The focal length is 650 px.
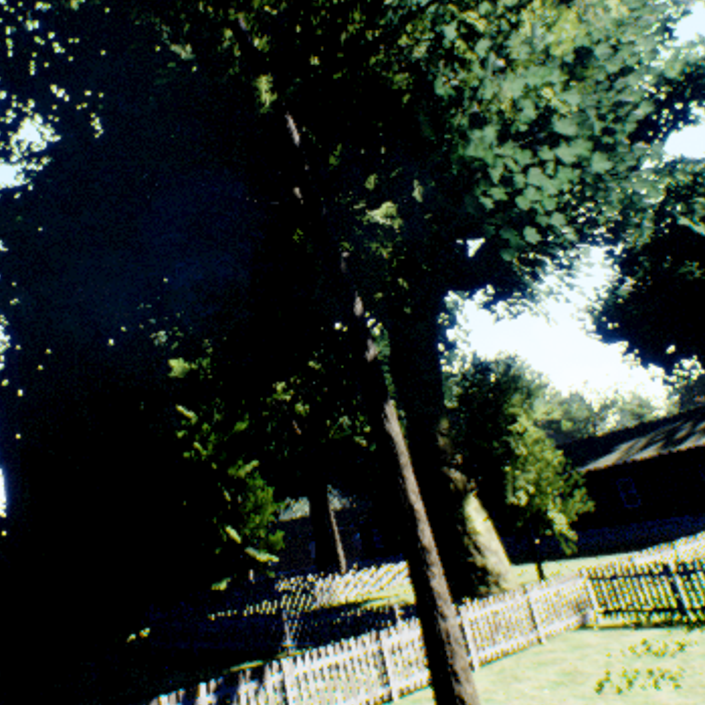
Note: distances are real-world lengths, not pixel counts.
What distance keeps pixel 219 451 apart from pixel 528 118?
43853 millimetres

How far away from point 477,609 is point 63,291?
52.9 feet

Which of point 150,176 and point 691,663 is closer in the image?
point 691,663

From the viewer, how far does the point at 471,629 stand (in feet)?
58.7

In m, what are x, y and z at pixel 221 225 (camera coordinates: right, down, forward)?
(-6.00, -5.85, 28.02)

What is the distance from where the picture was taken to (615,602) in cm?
2041

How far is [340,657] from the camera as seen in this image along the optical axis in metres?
14.4

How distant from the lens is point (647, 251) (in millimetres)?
56750

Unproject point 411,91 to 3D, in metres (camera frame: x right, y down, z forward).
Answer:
(1.43, -6.66, 15.74)

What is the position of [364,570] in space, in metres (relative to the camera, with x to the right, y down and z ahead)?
(0.38, 12.81, 42.31)

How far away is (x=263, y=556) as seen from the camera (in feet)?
168

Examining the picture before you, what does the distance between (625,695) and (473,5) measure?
12542 millimetres

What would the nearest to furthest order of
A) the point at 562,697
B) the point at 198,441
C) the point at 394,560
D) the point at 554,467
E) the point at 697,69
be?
1. the point at 562,697
2. the point at 554,467
3. the point at 697,69
4. the point at 198,441
5. the point at 394,560

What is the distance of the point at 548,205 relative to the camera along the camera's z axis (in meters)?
16.7

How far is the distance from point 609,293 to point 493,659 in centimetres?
4055

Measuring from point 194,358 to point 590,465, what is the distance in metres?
31.5

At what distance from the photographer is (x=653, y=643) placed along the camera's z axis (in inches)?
617

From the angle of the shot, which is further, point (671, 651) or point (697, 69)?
point (697, 69)

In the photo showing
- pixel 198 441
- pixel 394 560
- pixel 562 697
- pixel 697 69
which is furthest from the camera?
pixel 394 560

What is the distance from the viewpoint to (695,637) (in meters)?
15.9

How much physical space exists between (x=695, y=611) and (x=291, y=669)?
10.3 metres

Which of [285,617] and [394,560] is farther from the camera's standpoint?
[394,560]

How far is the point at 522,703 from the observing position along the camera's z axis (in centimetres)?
1308
